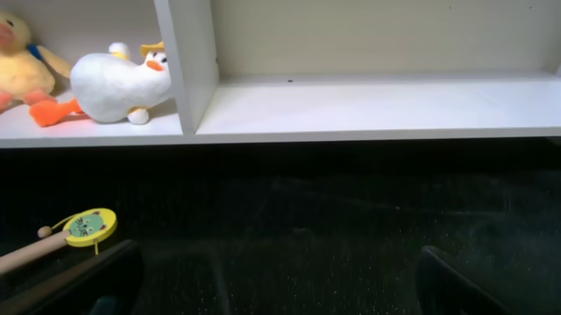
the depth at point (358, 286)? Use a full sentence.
Point (358, 286) lies at roughly 249 millimeters from the camera.
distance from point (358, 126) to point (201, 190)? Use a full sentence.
Between point (358, 126) and point (201, 190), the distance is 205 millimeters.
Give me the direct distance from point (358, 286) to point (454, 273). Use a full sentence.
The vector from point (358, 286) to point (454, 273) has a length of 187 millimeters.
